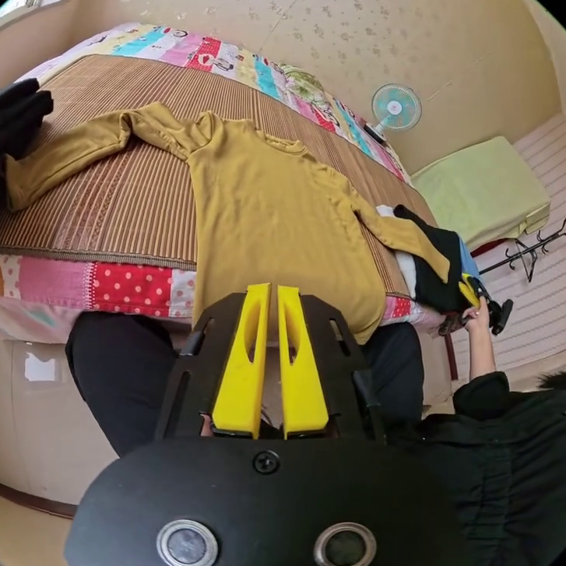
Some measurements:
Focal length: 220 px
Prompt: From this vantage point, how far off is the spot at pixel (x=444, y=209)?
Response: From the lens, the spot at pixel (x=444, y=209) is about 1735 mm away.

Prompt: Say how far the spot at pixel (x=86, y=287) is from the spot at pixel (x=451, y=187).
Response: As the crow flies, the spot at pixel (x=86, y=287) to the spot at pixel (x=451, y=187) is 2587 mm.

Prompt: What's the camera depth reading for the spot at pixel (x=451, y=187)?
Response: The distance between the lens and the spot at pixel (x=451, y=187) is 1677 mm.

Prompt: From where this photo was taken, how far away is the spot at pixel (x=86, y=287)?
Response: In this image, the depth of the spot at pixel (x=86, y=287) is roughly 202 mm.

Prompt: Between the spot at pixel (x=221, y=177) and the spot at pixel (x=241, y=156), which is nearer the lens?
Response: Comparing the spot at pixel (x=241, y=156) and the spot at pixel (x=221, y=177), the smaller distance from the camera belongs to the spot at pixel (x=221, y=177).

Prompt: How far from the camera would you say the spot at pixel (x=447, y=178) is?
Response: The spot at pixel (x=447, y=178) appears at a camera distance of 1715 mm.

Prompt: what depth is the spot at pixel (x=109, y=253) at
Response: The range from the camera to the spot at pixel (x=109, y=253) is 220 mm.

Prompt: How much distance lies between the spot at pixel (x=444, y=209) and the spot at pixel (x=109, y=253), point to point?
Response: As the crow flies, the spot at pixel (x=444, y=209) to the spot at pixel (x=109, y=253) is 2438 mm.

